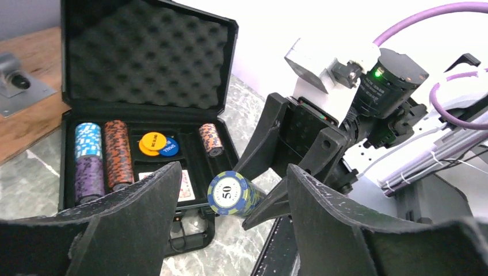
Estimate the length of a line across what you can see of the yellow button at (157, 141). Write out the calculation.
True size ≈ 4.8 cm
Opposite edges: (141, 141), (166, 141)
Size in the image = 166 - 141 = 25 px
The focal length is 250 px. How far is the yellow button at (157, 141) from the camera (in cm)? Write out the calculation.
Depth = focal length · true size / size in the image = 250 · 4.8 / 25 = 48.0 cm
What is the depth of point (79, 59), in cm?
42.7
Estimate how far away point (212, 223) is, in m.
0.44
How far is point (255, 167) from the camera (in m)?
0.28
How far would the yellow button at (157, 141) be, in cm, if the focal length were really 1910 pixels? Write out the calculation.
Depth = focal length · true size / size in the image = 1910 · 4.8 / 25 = 366.7 cm
